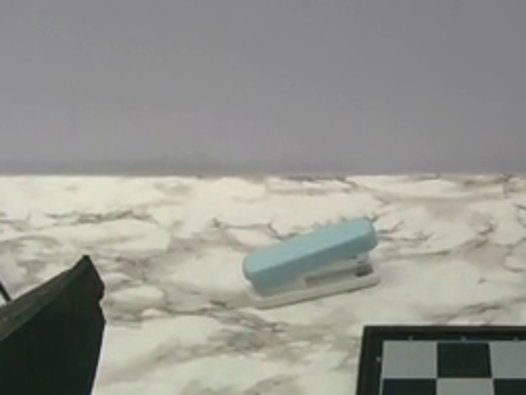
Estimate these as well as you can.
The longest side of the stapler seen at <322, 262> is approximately 3.8 inches.
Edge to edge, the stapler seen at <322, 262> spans 2.1 inches.
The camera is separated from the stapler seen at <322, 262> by 24.7 inches.
